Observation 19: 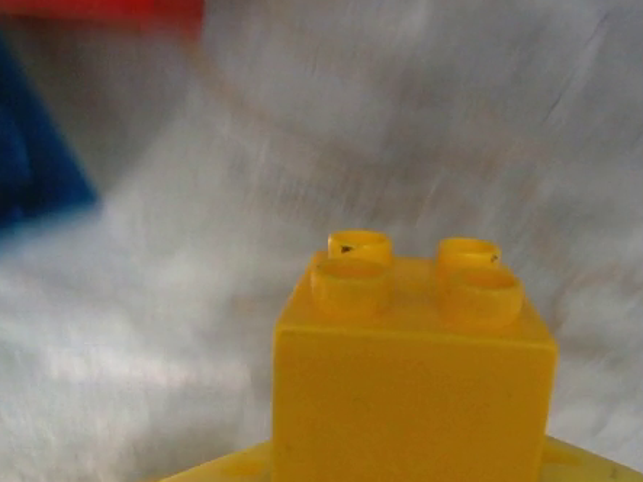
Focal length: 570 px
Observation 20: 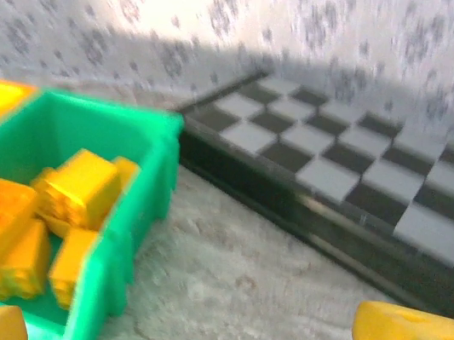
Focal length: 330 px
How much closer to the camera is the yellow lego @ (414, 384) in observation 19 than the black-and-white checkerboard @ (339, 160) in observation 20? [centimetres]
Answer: 22.4 centimeters
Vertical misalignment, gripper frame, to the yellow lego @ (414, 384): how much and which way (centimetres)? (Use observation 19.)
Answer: up 3.1 centimeters
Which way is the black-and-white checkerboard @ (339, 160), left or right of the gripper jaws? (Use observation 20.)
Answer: right
